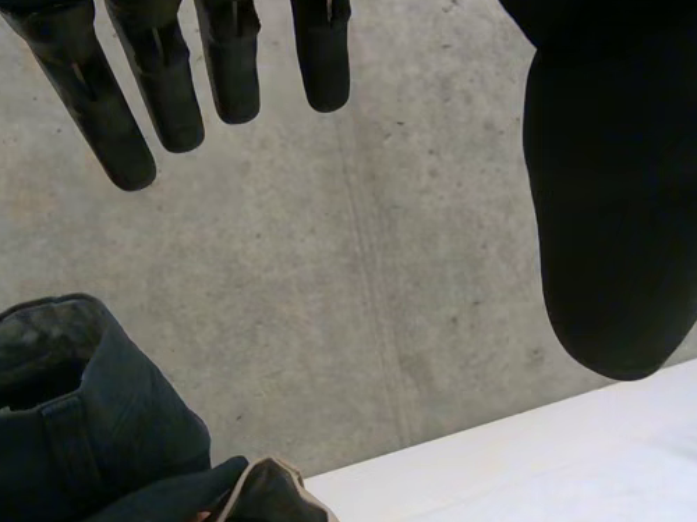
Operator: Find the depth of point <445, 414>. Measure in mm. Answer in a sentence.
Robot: Its depth is about 744mm.
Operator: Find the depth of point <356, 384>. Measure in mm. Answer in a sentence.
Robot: Its depth is about 713mm.
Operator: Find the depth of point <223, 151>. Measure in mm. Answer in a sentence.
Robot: Its depth is about 672mm.
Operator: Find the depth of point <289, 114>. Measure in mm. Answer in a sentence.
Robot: Its depth is about 694mm.
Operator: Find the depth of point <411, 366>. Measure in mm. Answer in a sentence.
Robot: Its depth is about 732mm.
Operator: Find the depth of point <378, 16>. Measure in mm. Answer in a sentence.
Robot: Its depth is about 726mm.
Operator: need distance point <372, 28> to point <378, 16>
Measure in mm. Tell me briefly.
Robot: Around 19mm, point to point.
